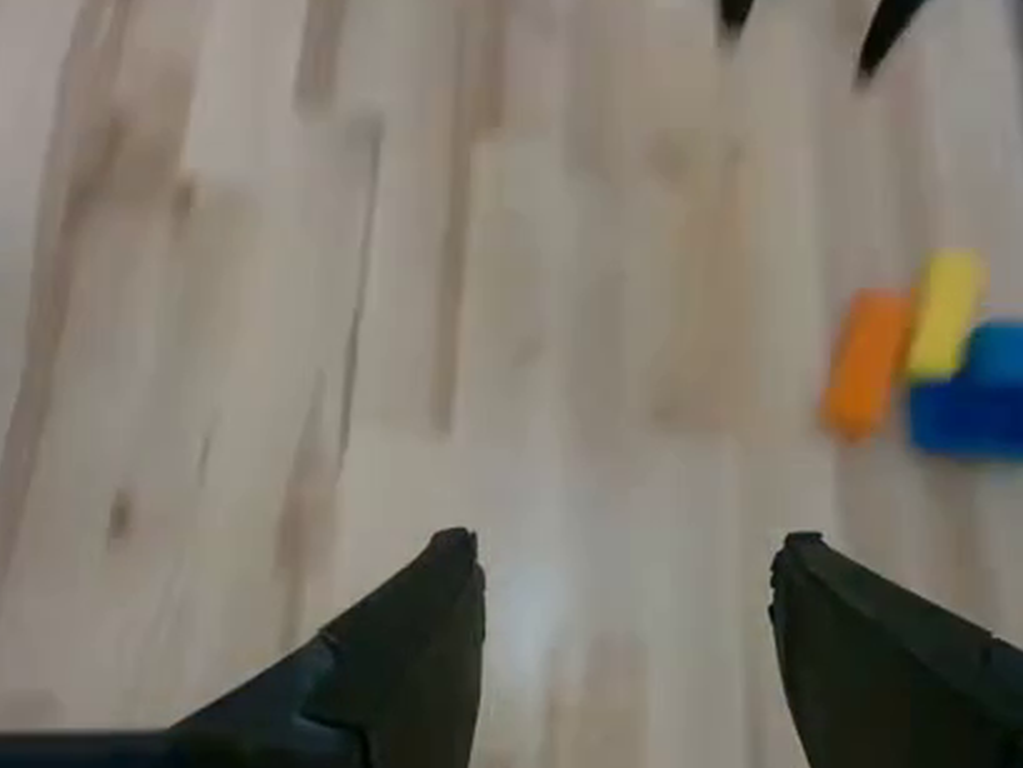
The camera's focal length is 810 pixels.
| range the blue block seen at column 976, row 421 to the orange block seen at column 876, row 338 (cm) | 5.9 |
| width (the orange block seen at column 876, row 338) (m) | 0.029 |
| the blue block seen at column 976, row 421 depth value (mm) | 372 |
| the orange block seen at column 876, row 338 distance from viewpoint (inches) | 15.2 |
